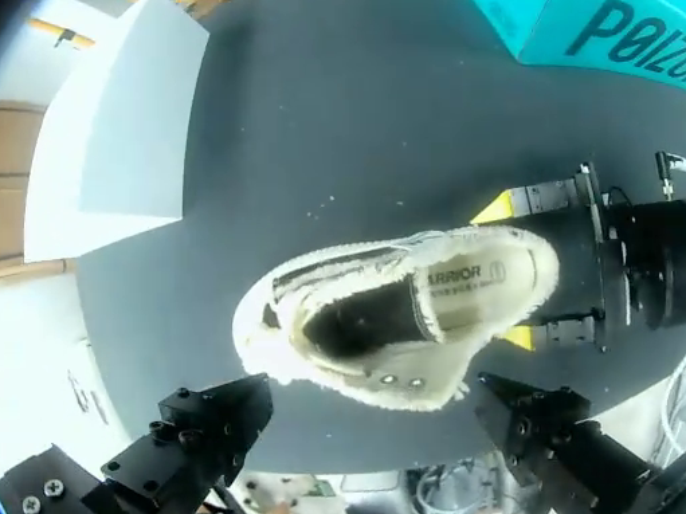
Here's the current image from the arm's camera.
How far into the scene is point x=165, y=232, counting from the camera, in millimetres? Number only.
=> 301
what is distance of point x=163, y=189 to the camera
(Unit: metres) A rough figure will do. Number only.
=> 0.26
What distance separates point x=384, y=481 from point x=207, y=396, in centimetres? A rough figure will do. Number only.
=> 99
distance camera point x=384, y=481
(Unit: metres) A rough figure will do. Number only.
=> 0.73
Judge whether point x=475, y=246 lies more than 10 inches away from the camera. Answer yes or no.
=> No.
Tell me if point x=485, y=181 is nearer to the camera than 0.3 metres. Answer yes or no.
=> Yes.
